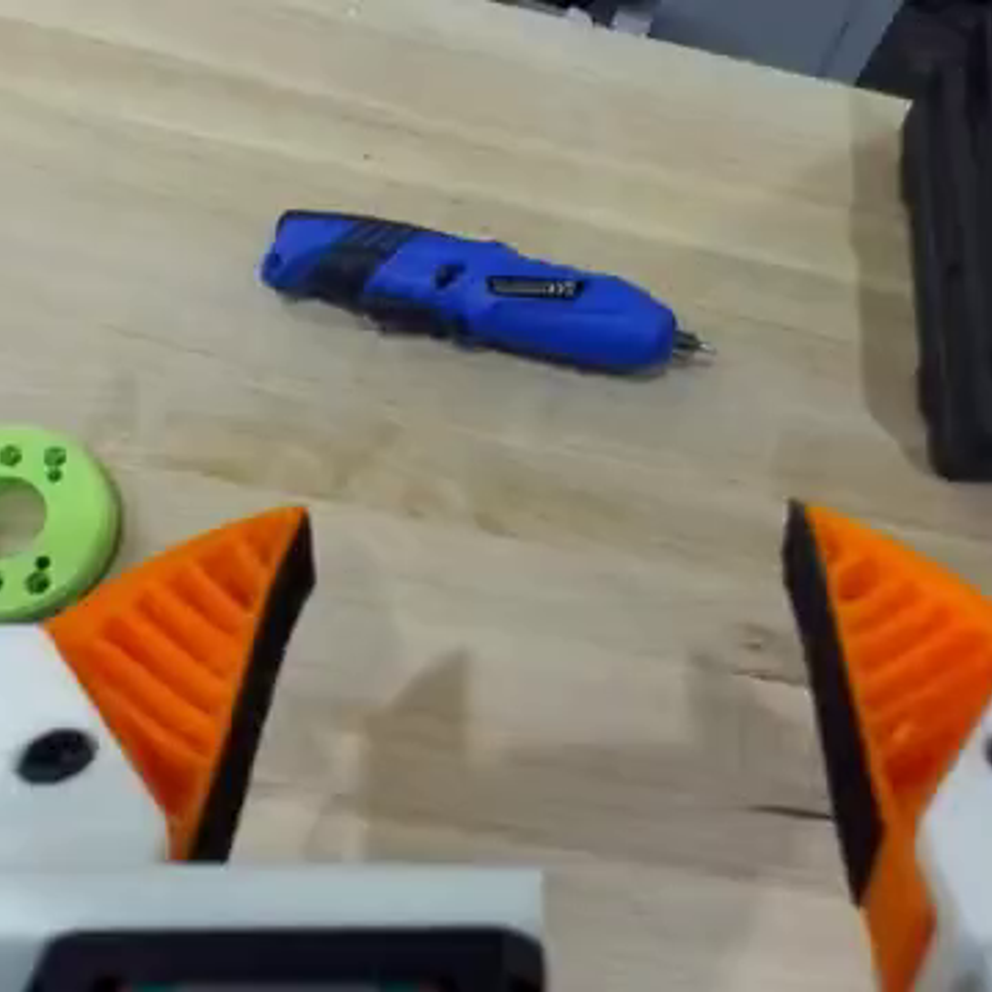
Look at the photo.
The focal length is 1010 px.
The blue screwdriver seen at x=436, y=285 — how long is it? Use cm. Return JSON.
=> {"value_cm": 22.1}
Depth reading at the blue screwdriver seen at x=436, y=285? Use cm. Return JSON.
=> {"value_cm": 48.8}
Would the blue screwdriver seen at x=436, y=285 make it through a 4 centimetres-wide passage? Return JSON.
=> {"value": false}
